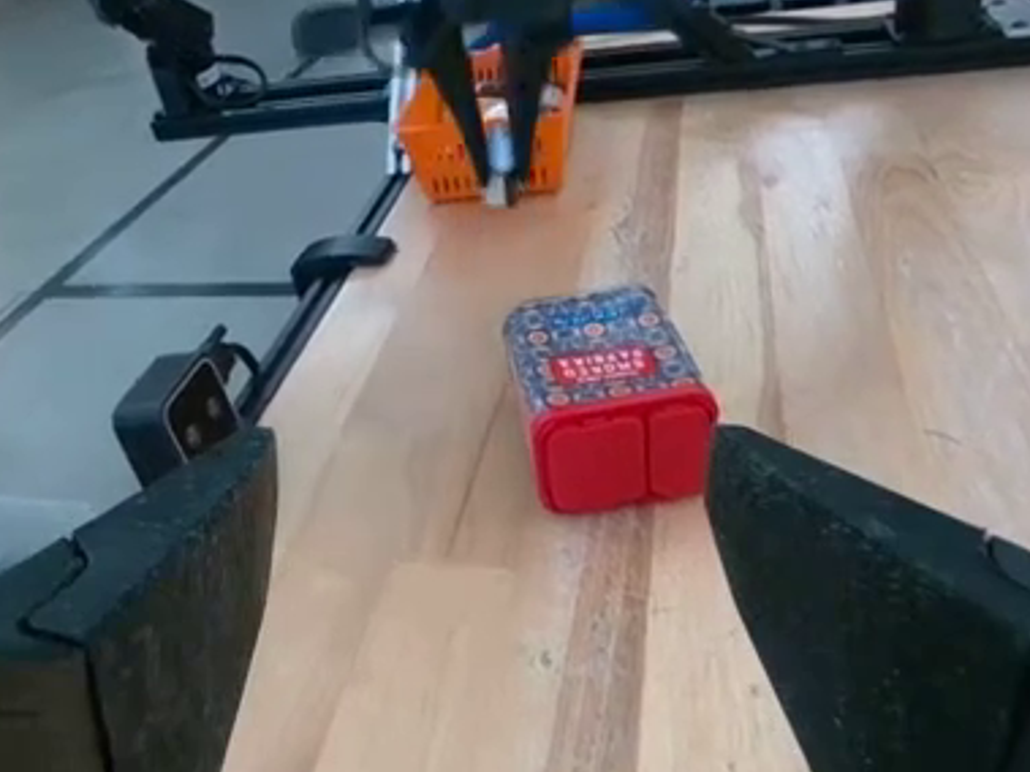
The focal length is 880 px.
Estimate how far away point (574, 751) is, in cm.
25.4
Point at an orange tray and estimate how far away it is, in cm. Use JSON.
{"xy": [433, 142], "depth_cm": 55.6}
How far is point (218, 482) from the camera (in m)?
0.09
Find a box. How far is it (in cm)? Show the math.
Position in the image: (620, 411)
Edges: (522, 418), (700, 379)
Size in the image = sqrt((700 - 522)^2 + (418 - 379)^2) = 182 px
True size: about 6.5 cm
Depth = focal length * true size / size in the image = 880 * 6.5 / 182 = 31.4 cm
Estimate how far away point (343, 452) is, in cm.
38.7
